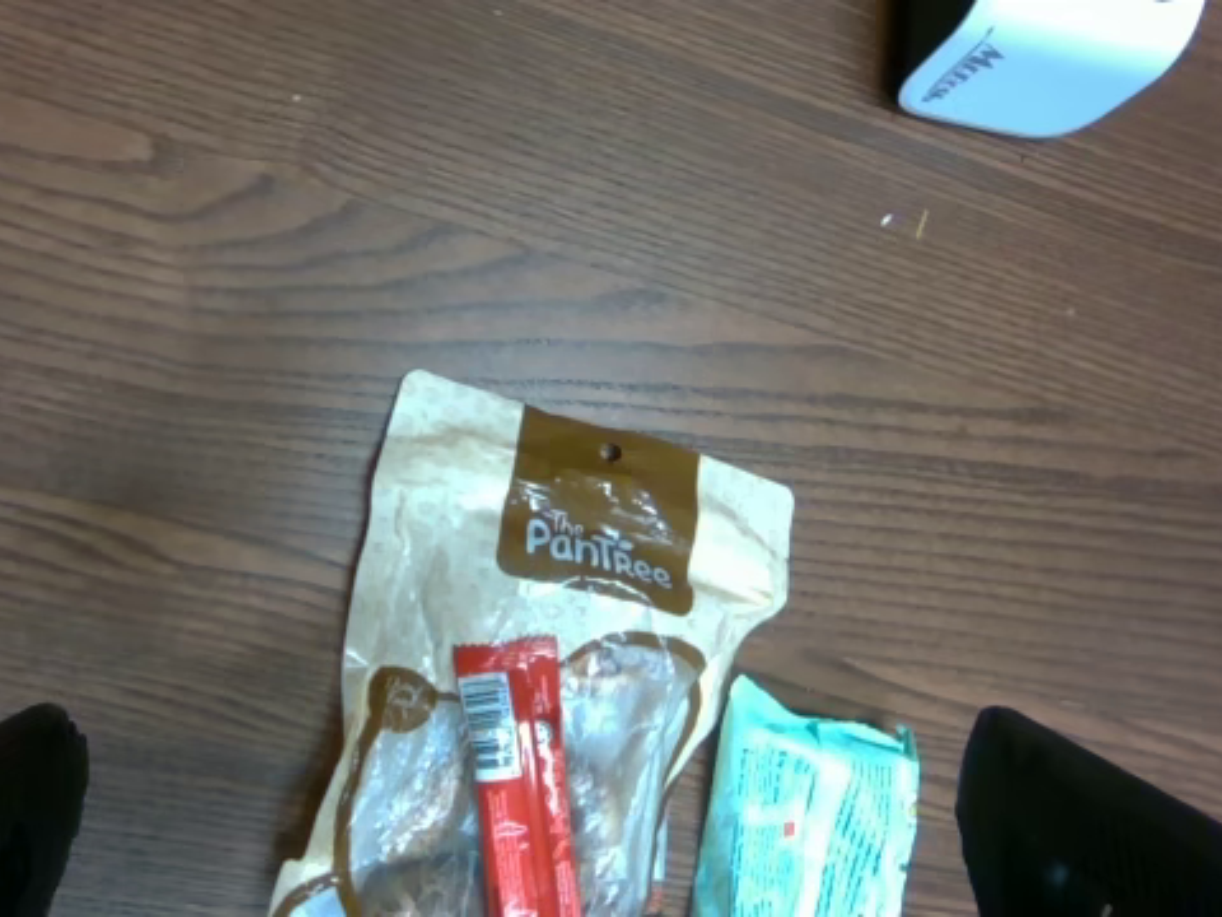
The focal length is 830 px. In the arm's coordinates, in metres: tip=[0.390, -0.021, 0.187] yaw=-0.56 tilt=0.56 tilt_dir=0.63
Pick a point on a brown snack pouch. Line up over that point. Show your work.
Brown snack pouch: at (563, 531)
Going straight down, the gripper lands at: (383, 598)
Gap right in the picture: about 0.057 m
Gap up in the picture: about 0.022 m
Picture right, in the arm's axes = (cos(yaw), sin(yaw)) = (cos(-0.56), sin(-0.56)) = (0.847, -0.531)
Picture up, in the arm's axes = (-sin(yaw), cos(yaw)) = (0.531, 0.847)
Move = gap right * picture right + gap up * picture up = 0.057 * (0.847, -0.531) + 0.022 * (0.531, 0.847) = (0.060, -0.012) m
Goal = tip + move = (0.390, -0.021) + (0.060, -0.012) = (0.450, -0.033) m
Distance to move = sqrt(0.060^2 + (-0.012)^2) = 0.061 m
Already lined up (within 0.02 m)? 0.061 >= 0.02, so no
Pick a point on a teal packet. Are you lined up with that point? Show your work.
Teal packet: at (810, 813)
Going straight down, the gripper lands at: (383, 598)
Gap right in the picture: about 0.149 m
Gap up in the picture: about -0.077 m
Picture right, in the arm's axes = (cos(yaw), sin(yaw)) = (cos(-0.56), sin(-0.56)) = (0.847, -0.531)
Picture up, in the arm's axes = (-sin(yaw), cos(yaw)) = (0.531, 0.847)
Move = gap right * picture right + gap up * picture up = 0.149 * (0.847, -0.531) + (-0.077) * (0.531, 0.847) = (0.085, -0.144) m
Goal = tip + move = (0.390, -0.021) + (0.085, -0.144) = (0.475, -0.165) m
Distance to move = sqrt(0.085^2 + (-0.144)^2) = 0.167 m
Lined up (within 0.02 m)? 0.167 >= 0.02, so no
